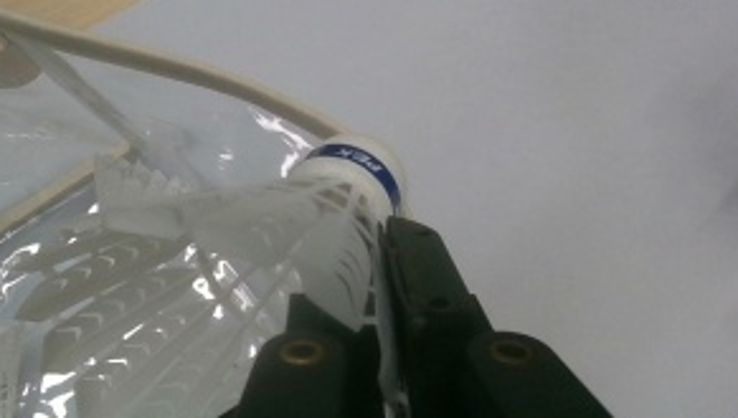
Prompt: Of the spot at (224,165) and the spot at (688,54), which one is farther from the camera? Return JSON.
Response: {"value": "spot at (688,54)"}

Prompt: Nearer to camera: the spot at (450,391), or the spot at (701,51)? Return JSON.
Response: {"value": "spot at (450,391)"}

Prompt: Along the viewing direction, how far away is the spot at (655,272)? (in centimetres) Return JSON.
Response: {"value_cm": 42.9}

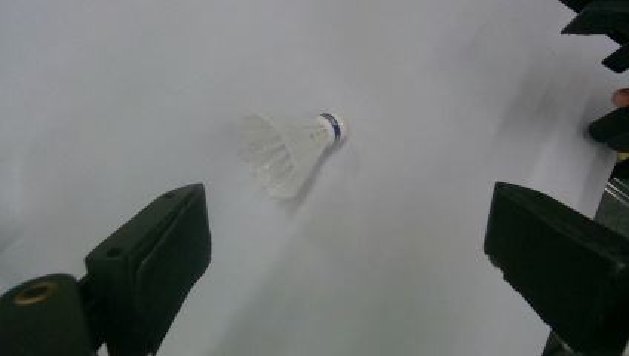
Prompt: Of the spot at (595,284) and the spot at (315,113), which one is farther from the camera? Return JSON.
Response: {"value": "spot at (315,113)"}

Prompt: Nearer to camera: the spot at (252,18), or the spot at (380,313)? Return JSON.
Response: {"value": "spot at (380,313)"}

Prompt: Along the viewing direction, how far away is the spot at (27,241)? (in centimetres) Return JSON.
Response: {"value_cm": 20.0}

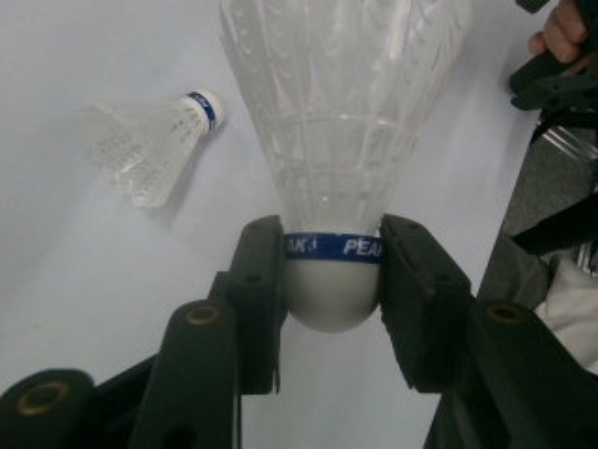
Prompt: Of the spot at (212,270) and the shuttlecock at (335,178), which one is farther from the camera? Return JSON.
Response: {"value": "spot at (212,270)"}

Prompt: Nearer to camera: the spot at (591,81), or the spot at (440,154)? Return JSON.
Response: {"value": "spot at (591,81)"}

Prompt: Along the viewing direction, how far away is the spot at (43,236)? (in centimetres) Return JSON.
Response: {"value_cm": 22.0}

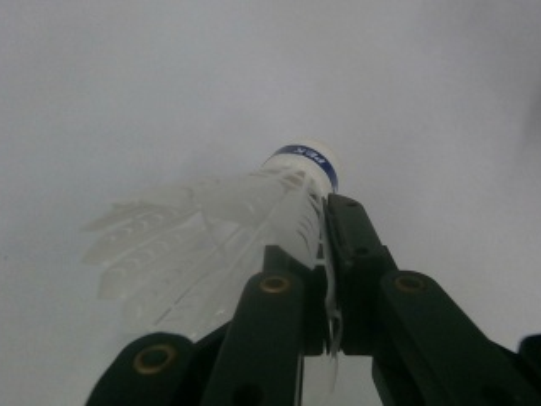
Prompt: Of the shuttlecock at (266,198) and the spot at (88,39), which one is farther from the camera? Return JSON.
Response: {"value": "spot at (88,39)"}

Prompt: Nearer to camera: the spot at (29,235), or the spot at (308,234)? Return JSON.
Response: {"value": "spot at (308,234)"}

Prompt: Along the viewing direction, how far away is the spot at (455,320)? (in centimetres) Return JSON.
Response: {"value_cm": 6.1}

